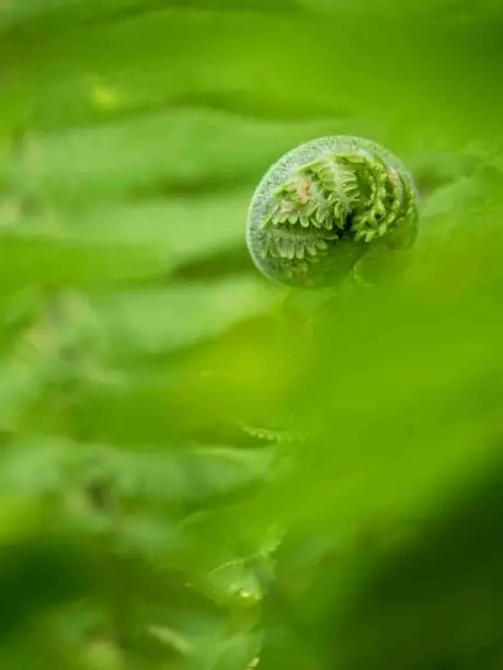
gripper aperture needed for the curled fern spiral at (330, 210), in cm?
2.5 cm
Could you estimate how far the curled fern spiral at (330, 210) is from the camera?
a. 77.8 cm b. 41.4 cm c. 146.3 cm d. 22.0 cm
d
